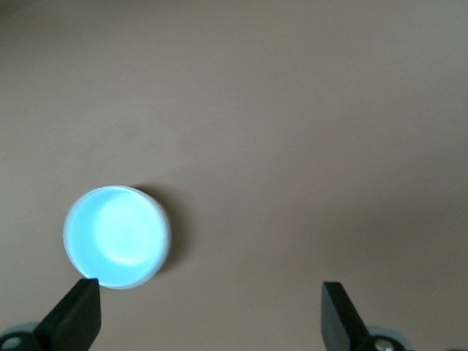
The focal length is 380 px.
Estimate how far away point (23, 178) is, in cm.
52.7
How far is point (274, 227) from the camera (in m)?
0.489
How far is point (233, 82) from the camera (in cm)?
49.7
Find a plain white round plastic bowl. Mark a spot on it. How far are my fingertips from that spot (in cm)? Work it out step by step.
Where the fingertips would meet: pixel (213, 288), depth ≈ 16.4 cm
Plain white round plastic bowl: pixel (117, 237), depth ≈ 48.1 cm
Ahead = object depth − fingertip depth = 48.1 − 16.4 = 31.7 cm
Right of the fingertips ≈ -14.4 cm
Down from the fingertips ≈ 5.1 cm
Straight-line distance = √(ahead² + right² + down²) = √(31.7² + (-14.4)² + 5.1²) = 35.2 cm
